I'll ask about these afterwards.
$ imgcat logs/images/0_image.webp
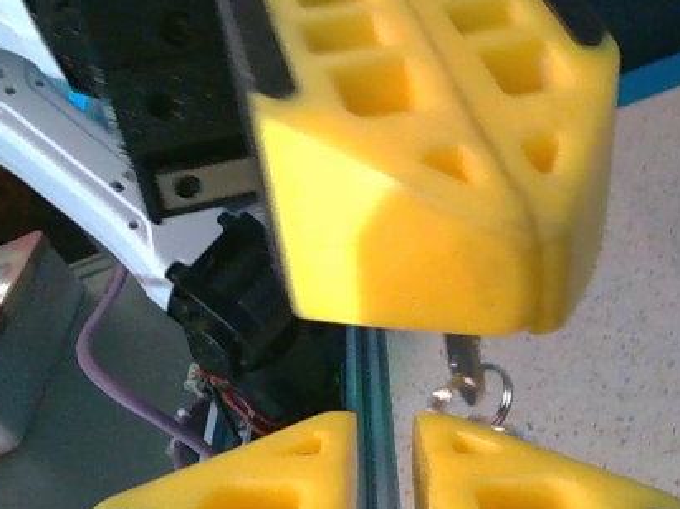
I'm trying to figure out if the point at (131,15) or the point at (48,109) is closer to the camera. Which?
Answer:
The point at (131,15)
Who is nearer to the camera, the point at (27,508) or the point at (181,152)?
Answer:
The point at (181,152)
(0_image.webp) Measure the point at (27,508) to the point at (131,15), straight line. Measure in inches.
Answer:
~20.6 inches
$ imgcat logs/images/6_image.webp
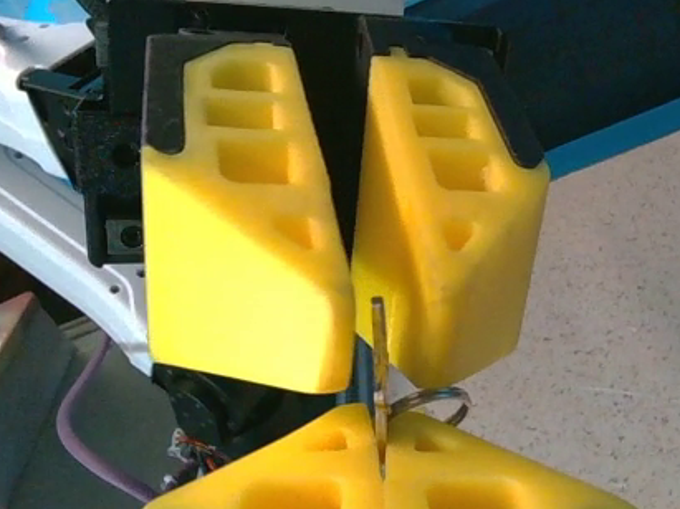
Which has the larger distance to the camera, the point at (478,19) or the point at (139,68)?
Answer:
The point at (478,19)
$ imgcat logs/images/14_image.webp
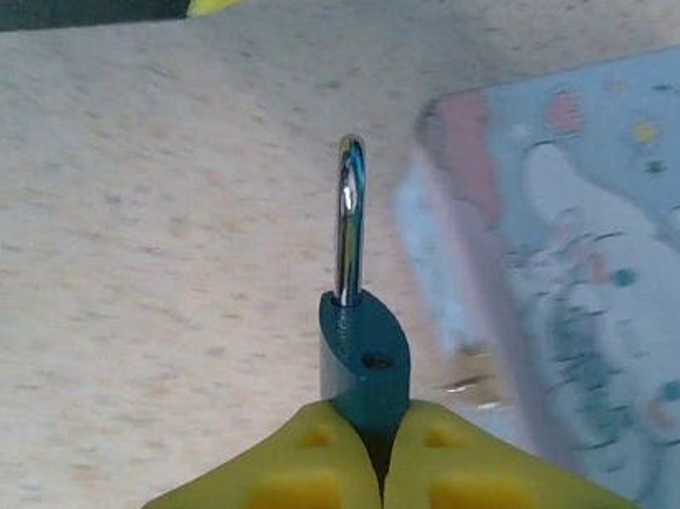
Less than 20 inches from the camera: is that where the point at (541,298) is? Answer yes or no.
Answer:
Yes
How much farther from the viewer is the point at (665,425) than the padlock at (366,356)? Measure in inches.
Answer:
~3.5 inches
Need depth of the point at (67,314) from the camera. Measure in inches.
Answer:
~9.7 inches
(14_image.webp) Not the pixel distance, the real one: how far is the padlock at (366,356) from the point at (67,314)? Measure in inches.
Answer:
~7.4 inches
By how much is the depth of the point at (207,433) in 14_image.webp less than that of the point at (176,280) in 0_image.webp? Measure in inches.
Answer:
5.9 inches
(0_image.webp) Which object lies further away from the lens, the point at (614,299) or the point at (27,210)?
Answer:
The point at (27,210)
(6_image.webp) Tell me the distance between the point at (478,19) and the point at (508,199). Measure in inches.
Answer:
~23.2 inches
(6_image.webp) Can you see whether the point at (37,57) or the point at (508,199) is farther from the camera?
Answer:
The point at (37,57)
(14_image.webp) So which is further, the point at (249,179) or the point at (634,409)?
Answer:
The point at (249,179)
